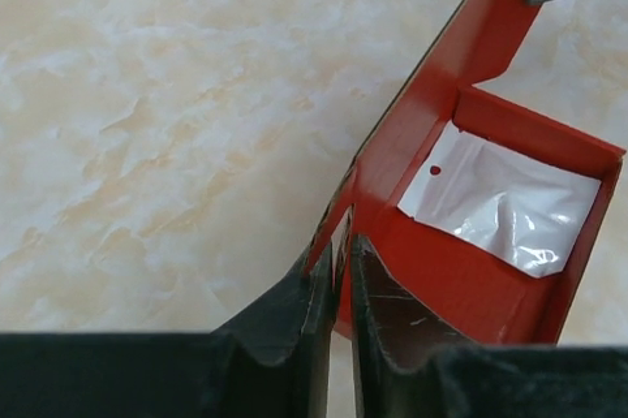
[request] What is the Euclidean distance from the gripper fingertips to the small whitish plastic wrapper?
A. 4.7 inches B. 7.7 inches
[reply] A
